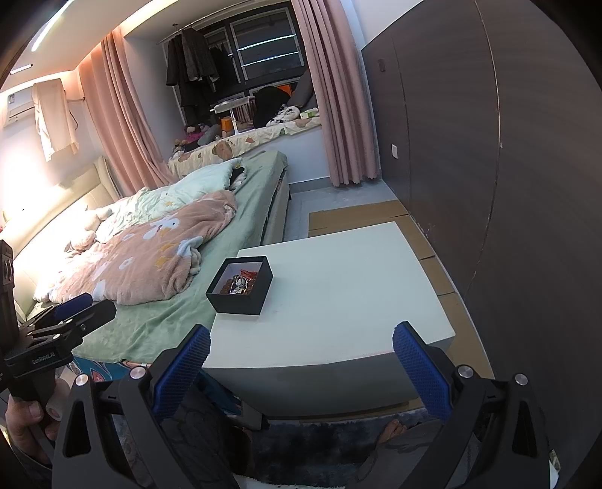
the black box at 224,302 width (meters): 0.128
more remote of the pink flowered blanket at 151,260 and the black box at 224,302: pink flowered blanket
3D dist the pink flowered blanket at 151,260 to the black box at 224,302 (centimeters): 32.7
